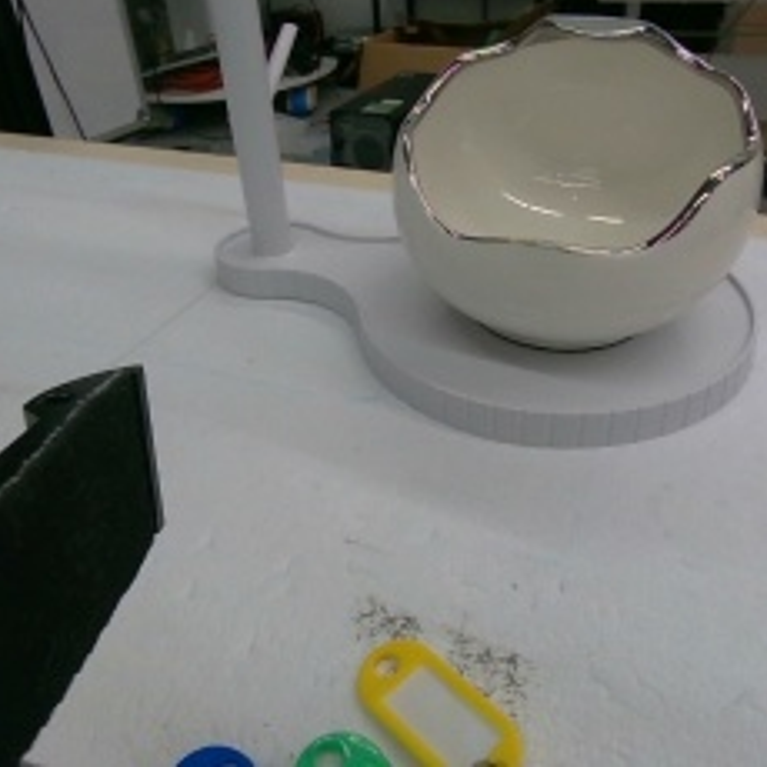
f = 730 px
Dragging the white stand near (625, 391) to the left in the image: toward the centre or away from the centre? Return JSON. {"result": "toward the centre"}
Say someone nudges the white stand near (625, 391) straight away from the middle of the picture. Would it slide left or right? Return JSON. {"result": "right"}
